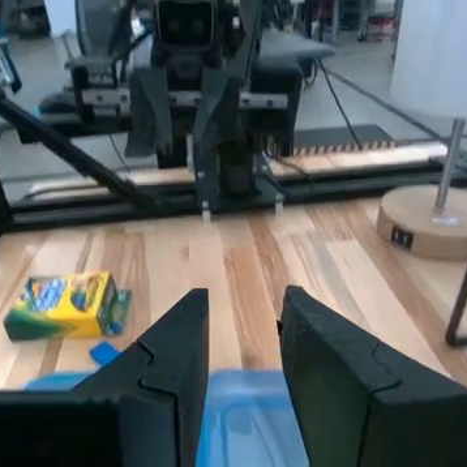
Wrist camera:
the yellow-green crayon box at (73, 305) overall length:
12.2cm.
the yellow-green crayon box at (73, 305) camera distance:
43.5cm.
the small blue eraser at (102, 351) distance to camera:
41.6cm.
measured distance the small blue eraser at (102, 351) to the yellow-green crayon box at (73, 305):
5.7cm.
